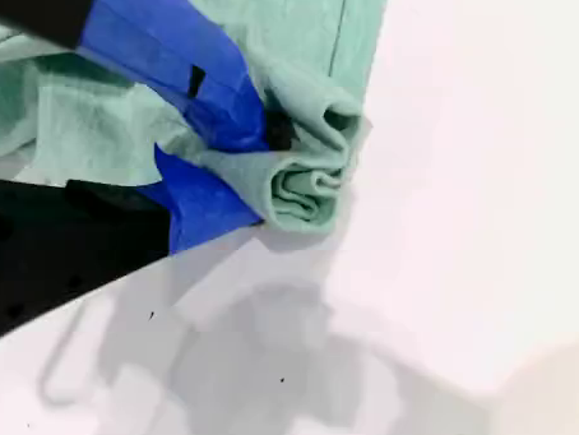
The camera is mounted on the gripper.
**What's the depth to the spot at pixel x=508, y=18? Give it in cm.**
12.2

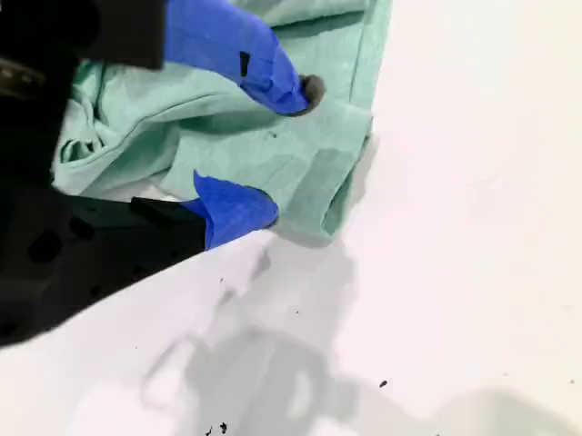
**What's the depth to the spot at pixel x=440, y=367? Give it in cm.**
13.4

